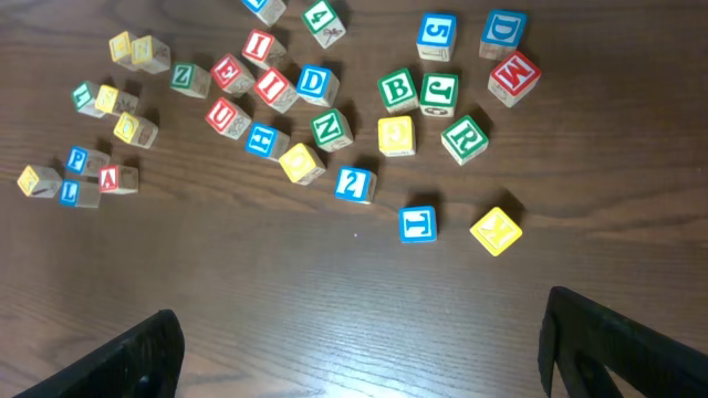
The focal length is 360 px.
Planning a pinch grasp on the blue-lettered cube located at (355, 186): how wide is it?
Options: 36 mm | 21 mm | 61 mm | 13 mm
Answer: 36 mm
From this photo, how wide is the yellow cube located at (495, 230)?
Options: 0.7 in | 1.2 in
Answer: 1.2 in
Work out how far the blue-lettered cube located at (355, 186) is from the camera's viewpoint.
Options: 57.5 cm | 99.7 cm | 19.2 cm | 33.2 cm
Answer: 33.2 cm
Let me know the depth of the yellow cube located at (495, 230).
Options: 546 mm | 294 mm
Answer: 294 mm
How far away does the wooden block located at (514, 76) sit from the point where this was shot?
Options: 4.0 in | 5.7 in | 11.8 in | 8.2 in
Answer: 11.8 in
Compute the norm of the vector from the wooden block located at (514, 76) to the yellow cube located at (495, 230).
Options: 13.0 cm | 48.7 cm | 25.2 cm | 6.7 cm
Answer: 13.0 cm
